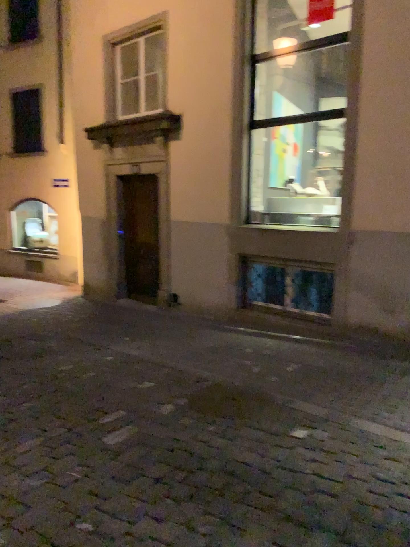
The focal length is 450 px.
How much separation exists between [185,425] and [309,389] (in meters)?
1.23

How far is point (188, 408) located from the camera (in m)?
3.57

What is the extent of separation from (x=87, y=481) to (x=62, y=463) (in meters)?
0.28

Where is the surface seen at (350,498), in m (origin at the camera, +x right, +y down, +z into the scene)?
(0.75, 1.18, 2.32)

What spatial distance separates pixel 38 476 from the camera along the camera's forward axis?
8.47 ft

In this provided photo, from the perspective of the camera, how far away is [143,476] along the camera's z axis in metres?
2.57

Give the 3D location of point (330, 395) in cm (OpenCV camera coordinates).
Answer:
(105, 106, 376)

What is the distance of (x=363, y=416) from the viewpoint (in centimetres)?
335

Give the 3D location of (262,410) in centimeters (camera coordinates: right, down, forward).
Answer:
(45, 110, 350)

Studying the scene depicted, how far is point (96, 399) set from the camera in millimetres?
3758

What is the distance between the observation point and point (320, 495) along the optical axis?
234 cm

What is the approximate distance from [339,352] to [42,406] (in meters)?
3.01

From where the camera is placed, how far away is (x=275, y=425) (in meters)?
3.23

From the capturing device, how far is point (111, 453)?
112 inches

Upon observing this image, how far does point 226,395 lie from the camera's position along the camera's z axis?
3.83m
